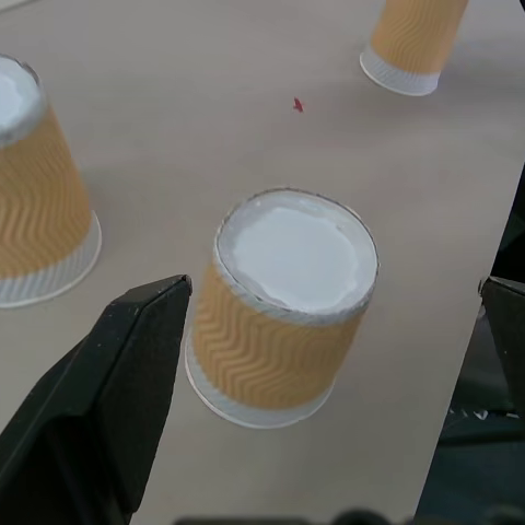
The paper cup seen at column 288, row 287 less wide than 4 inches? Answer yes or no.
Yes
